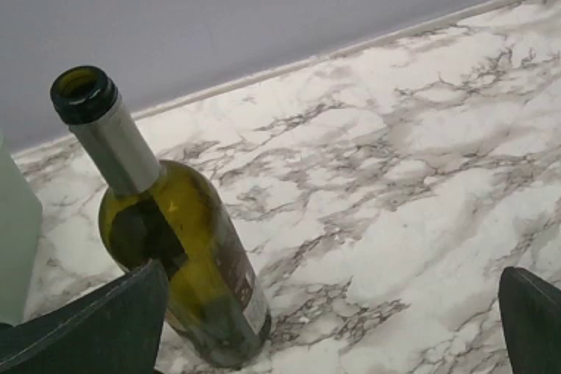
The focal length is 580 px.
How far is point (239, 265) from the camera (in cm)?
39.5
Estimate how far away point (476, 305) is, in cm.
50.2
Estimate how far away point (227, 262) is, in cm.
37.7
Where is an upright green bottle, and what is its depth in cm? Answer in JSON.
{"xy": [171, 230], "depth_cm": 33.3}
